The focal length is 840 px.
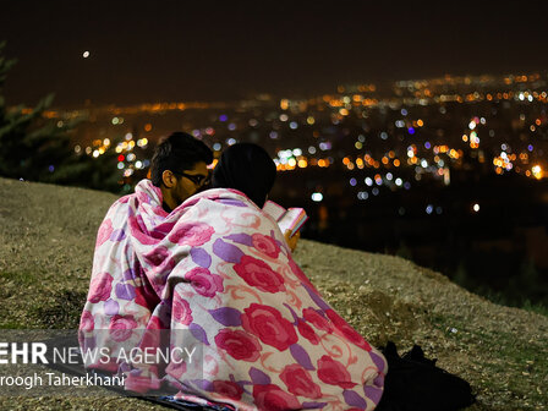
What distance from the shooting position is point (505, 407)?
4162mm

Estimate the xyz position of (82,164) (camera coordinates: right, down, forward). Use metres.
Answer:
(-3.48, -0.74, 15.53)

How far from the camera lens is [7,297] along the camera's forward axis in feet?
18.7

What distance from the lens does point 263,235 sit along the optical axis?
388cm

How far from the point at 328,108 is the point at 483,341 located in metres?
24.8

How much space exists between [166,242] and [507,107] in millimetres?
19675

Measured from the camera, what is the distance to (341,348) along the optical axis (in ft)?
12.6

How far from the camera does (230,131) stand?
22.7m

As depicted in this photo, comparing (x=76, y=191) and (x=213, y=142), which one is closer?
(x=76, y=191)

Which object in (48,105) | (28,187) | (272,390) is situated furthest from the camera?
(48,105)

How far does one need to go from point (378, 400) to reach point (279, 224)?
1.02 meters

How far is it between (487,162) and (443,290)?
17.2m

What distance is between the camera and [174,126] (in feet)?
68.4

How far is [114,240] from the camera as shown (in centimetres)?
443

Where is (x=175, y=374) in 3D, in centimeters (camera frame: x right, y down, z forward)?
(-45, 77, 386)

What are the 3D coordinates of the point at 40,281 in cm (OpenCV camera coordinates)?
(-168, 55, 617)

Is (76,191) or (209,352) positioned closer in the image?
(209,352)

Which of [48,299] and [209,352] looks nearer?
[209,352]

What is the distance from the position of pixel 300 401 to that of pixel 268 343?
0.94ft

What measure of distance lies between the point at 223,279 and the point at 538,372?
7.37 ft

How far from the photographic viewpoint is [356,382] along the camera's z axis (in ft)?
12.5

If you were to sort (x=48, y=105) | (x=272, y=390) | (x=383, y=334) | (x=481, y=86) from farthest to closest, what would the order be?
1. (x=481, y=86)
2. (x=48, y=105)
3. (x=383, y=334)
4. (x=272, y=390)

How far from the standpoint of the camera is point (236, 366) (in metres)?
3.63
